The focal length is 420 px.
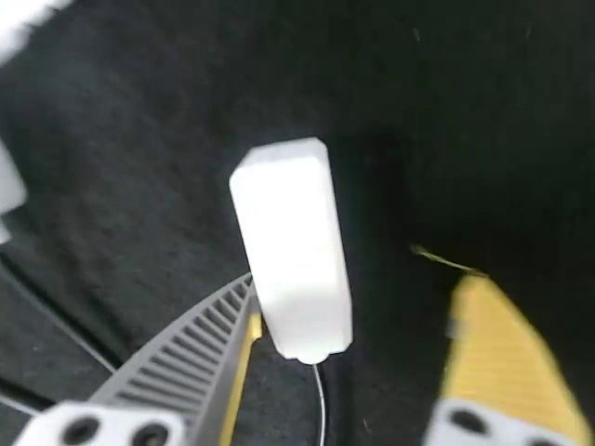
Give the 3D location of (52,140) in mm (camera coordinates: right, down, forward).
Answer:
(-72, -24, 124)

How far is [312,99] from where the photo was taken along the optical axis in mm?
114

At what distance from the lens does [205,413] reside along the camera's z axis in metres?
0.079

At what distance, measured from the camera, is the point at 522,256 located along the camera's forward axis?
12.0cm

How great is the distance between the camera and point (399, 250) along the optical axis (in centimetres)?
12.3

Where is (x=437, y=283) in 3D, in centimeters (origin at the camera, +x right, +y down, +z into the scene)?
(4.2, 1.8, 12.4)

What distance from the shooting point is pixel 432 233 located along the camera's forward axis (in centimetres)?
12.1

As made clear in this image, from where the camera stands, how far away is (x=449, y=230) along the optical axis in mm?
120

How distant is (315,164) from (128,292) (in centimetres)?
7.8

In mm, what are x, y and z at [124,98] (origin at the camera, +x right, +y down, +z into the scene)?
(-48, -35, 119)

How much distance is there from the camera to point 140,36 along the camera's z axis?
114 millimetres

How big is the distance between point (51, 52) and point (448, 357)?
0.479 feet

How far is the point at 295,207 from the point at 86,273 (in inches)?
3.07

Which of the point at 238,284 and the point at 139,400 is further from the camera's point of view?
the point at 238,284

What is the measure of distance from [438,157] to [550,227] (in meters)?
0.037

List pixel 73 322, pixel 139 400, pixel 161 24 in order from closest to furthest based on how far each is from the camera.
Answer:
pixel 139 400, pixel 161 24, pixel 73 322

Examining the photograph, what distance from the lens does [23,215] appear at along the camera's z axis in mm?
131

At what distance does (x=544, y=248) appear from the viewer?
11.9 centimetres

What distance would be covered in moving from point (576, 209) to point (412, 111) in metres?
0.053

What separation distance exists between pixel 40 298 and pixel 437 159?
131mm

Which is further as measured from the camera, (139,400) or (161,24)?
(161,24)

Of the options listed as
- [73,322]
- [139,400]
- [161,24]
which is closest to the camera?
[139,400]
